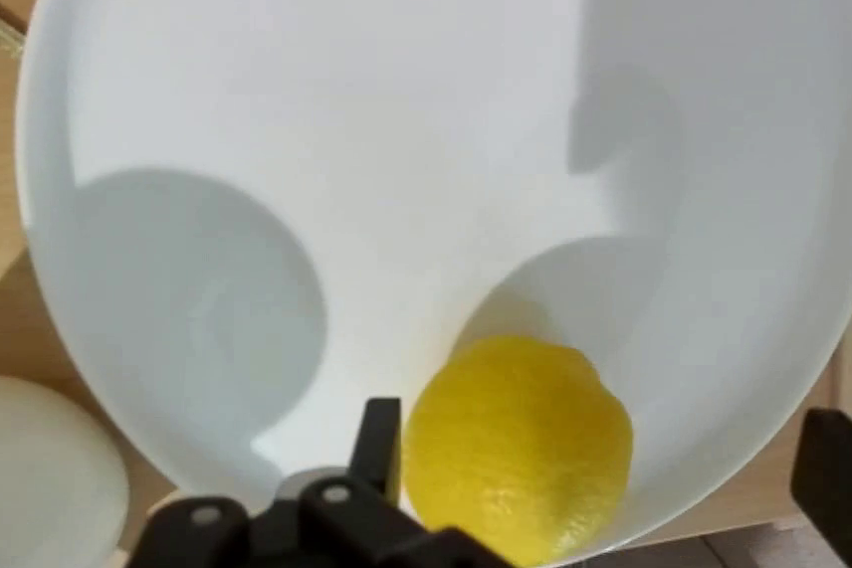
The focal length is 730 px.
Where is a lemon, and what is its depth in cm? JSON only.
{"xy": [519, 427], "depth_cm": 19.9}
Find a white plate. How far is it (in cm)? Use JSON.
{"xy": [355, 173], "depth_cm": 22.5}
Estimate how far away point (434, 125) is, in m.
0.224
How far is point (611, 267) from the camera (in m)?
0.248
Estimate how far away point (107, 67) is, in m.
0.201
